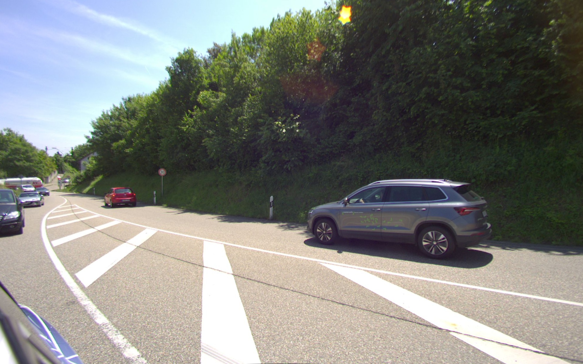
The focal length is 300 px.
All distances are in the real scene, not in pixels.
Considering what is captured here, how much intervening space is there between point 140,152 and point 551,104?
111ft

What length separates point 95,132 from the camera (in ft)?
176

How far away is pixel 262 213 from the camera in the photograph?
1492 cm

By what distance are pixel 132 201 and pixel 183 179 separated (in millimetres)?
5994

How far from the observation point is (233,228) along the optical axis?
11.8 meters

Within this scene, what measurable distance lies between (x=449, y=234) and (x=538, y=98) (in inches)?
279

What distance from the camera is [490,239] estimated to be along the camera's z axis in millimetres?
5588

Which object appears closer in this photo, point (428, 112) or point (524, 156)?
point (524, 156)

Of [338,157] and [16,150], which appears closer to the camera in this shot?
[338,157]

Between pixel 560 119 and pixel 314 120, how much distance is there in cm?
993

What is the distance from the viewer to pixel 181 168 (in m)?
27.0

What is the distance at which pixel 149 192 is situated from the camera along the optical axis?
102 ft

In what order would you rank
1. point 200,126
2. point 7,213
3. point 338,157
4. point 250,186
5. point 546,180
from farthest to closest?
point 200,126, point 250,186, point 338,157, point 7,213, point 546,180

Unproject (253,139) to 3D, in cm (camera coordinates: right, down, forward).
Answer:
(-199, -242, 1796)

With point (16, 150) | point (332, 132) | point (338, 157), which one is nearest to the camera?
point (338, 157)

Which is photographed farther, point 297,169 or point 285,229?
point 297,169

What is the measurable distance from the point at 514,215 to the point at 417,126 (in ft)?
27.0

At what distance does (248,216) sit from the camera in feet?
49.3

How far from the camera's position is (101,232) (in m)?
11.3

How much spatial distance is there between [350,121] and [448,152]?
4.45 m

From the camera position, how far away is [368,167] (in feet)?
42.2

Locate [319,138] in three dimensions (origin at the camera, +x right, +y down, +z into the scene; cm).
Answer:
(175, -219, 1616)

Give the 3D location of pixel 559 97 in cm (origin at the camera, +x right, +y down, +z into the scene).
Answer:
(949, -282, 1055)
